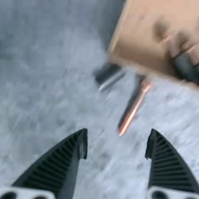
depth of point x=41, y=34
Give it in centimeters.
I'd estimate 21.8 centimeters.
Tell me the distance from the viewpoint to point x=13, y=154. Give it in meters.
Depth: 0.236 meters.
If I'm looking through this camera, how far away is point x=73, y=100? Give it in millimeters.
Maybe 226 millimeters.
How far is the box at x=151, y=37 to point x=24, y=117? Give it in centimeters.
Just about 17.8 centimeters.
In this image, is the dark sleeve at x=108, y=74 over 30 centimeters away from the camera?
no
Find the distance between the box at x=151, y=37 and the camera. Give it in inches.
Roughly 8.4 inches.
